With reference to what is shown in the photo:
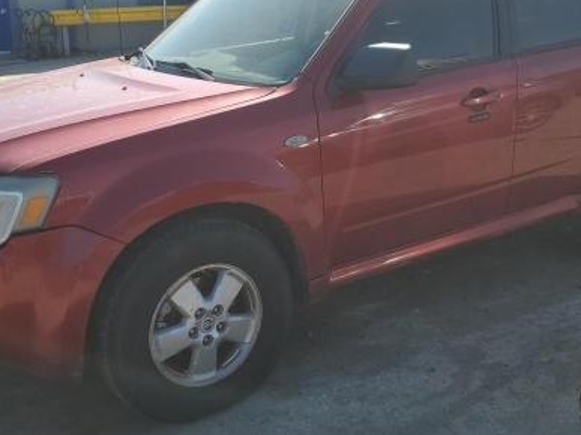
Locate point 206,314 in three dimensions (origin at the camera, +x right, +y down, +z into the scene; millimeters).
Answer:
(-329, 378, 3180)

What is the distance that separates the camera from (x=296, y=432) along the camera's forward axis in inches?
126

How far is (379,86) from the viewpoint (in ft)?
11.0

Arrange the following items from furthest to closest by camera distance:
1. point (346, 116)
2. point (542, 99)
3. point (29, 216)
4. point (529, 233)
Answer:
point (529, 233) > point (542, 99) > point (346, 116) > point (29, 216)

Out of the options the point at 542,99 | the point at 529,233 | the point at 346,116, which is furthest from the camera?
the point at 529,233

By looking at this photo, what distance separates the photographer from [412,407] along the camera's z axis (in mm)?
3340

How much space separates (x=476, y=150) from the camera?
3.87m

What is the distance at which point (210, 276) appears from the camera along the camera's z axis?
3199mm

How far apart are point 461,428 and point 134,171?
1603 millimetres

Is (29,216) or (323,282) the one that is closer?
(29,216)

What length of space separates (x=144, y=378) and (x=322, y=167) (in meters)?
1.10

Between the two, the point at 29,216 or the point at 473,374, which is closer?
the point at 29,216

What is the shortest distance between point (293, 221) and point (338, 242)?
0.32 meters

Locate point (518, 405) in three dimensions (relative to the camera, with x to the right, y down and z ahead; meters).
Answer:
(0.94, 0.77, 3.33)

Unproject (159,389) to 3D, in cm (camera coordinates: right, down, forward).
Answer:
(-50, 66, 312)

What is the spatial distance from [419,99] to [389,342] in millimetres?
1175

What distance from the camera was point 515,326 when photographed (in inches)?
159

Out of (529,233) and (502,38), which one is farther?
(529,233)

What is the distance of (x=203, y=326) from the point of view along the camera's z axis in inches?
126

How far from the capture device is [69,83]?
3.89 meters

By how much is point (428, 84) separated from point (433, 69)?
0.34 feet

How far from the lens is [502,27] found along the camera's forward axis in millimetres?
3969

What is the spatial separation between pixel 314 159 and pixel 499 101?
3.65 feet
